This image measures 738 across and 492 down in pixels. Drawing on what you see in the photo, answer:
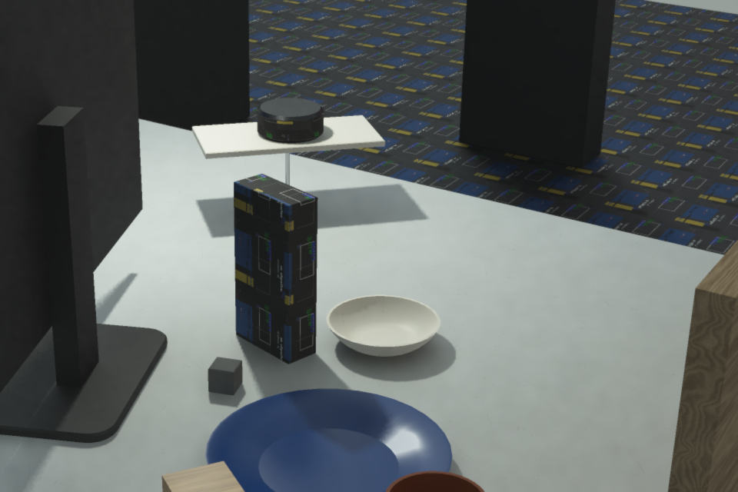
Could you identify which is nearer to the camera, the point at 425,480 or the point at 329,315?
the point at 425,480

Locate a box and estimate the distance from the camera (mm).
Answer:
(275, 267), 1383 mm

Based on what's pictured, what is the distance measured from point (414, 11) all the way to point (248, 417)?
4142 mm

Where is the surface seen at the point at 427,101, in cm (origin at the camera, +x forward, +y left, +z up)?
(424.6, -18.3, 45.1)

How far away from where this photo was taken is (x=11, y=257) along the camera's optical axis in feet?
3.938

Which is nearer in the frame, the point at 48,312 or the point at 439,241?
the point at 48,312

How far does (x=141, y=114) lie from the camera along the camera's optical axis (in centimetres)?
361.0

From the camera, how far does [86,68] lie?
1.359m

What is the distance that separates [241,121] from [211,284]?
2482 mm

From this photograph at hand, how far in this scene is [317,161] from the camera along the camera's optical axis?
1.966 metres

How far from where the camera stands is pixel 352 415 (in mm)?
1303

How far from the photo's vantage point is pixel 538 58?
144.88 inches

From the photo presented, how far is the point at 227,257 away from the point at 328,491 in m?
0.519

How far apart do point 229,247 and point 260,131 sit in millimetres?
157

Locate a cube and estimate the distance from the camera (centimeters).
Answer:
(225,376), 134.4 centimeters

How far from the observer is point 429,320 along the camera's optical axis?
1.468 meters

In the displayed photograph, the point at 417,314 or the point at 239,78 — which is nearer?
the point at 417,314

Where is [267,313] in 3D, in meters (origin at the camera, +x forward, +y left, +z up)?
(1.415, 0.106, -0.070)

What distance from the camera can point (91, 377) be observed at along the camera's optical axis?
1357 millimetres
